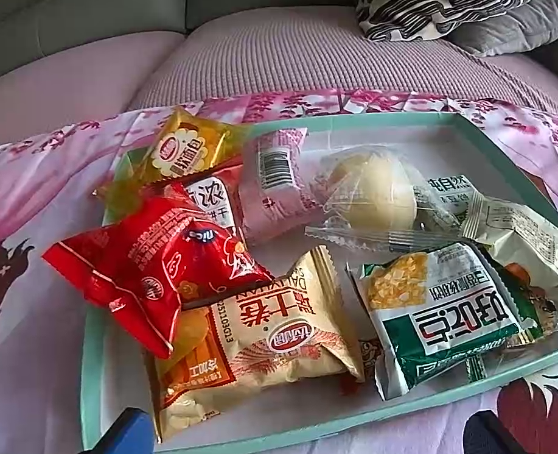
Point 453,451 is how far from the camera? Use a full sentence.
The depth of point 453,451 is 13.2 cm.
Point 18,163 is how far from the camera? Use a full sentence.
The depth of point 18,163 is 35.0 cm.
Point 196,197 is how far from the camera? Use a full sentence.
The depth of point 196,197 is 19.5 cm.
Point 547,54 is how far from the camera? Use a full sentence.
The depth of point 547,54 is 51.8 cm.
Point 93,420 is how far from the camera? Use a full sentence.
The depth of point 93,420 is 13.6 cm.
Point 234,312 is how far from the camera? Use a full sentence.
The depth of point 234,312 is 14.9 cm.
